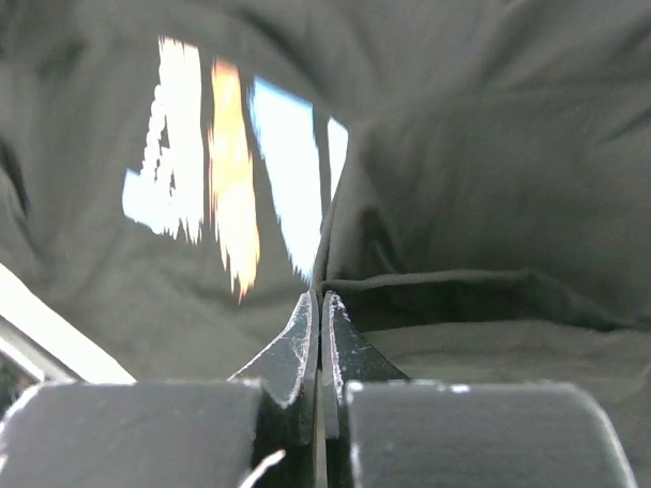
(1) Under 0.51 m from the camera, pixel x=190, y=155? Write 1 for yes and 0 for no.
Solution: 1
(2) What's the front-to-back distance from pixel x=650, y=196 to pixel x=241, y=140, relative to the camera, in metres? Tell me briefly.
Solution: Behind pixel x=650, y=196, at a greater camera distance, sits pixel x=241, y=140, by 0.103 m.
(3) depth from camera for pixel x=650, y=300
Answer in metres. Tell me briefly.
Solution: In this image, the depth of pixel x=650, y=300 is roughly 0.195 m.
